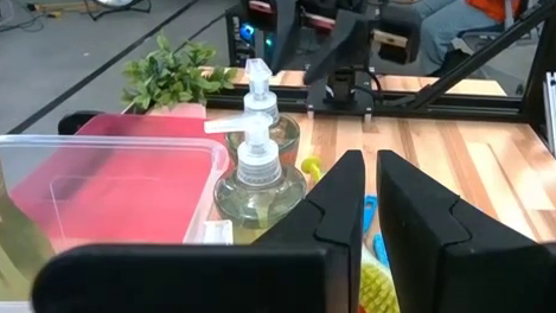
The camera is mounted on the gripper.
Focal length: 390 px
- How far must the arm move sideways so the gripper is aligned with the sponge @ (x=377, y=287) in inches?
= 1.0 to the right
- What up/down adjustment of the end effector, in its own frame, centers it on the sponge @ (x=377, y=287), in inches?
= 8.6 down
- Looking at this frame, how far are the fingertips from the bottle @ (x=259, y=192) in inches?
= 5.5
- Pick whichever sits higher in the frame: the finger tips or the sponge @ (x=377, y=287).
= the finger tips
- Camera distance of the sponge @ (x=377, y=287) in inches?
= 13.5
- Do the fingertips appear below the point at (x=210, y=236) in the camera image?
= no
